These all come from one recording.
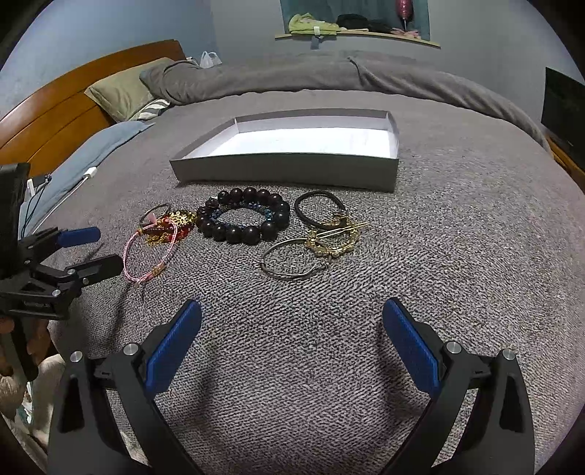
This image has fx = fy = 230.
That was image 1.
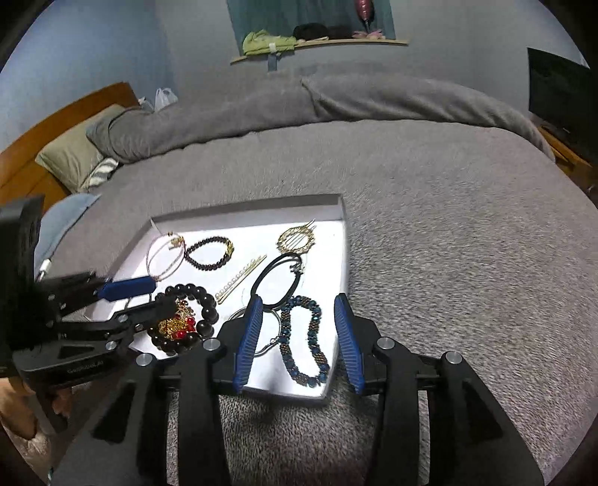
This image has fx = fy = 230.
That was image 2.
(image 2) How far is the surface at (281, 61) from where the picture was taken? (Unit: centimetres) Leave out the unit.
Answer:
158.3
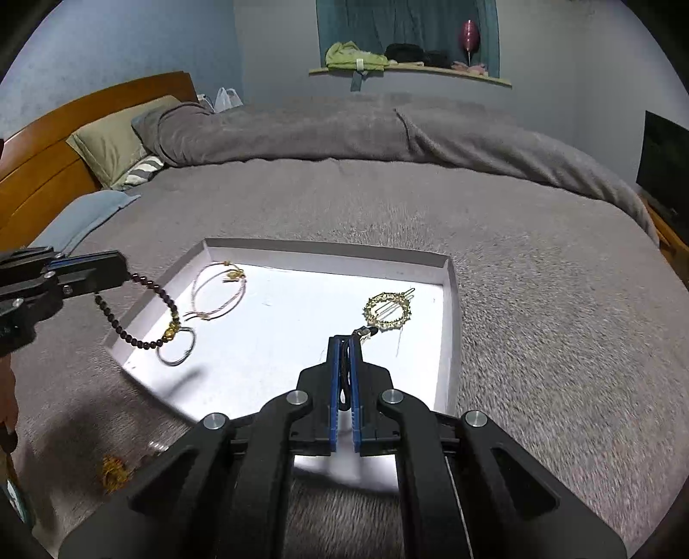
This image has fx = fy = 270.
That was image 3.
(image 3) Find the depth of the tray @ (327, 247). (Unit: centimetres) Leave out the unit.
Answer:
25.9
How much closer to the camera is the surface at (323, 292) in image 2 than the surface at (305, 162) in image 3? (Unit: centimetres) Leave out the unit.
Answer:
42.2
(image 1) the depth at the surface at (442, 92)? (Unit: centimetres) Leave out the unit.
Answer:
48.5
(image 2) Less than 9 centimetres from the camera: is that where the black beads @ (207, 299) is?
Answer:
No
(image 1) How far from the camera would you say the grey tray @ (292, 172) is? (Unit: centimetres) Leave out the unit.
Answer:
22.4
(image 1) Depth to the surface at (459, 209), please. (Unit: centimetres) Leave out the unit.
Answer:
16.8
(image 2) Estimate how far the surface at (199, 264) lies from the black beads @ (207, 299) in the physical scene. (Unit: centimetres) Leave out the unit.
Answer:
6.4
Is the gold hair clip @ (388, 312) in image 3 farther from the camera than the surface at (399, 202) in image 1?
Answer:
Yes
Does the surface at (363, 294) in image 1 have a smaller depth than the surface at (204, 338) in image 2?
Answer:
Yes
